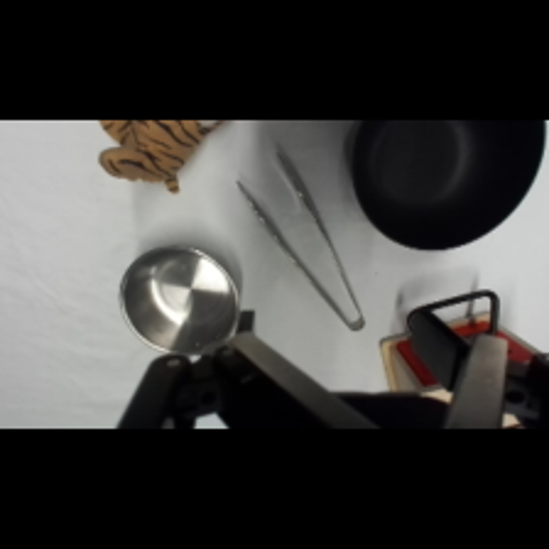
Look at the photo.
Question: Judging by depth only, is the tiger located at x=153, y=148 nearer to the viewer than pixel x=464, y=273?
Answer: yes

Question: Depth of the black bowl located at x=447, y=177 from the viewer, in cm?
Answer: The camera is separated from the black bowl located at x=447, y=177 by 34 cm.

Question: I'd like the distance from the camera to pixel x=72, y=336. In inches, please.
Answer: The camera is separated from pixel x=72, y=336 by 16 in.

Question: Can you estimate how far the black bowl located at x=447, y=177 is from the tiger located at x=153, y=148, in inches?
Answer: A string stretched from the tiger located at x=153, y=148 to the black bowl located at x=447, y=177 would measure 12 in.

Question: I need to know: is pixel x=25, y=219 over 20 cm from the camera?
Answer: yes

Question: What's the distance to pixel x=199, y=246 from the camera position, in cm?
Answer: Looking through the camera, pixel x=199, y=246 is about 36 cm away.

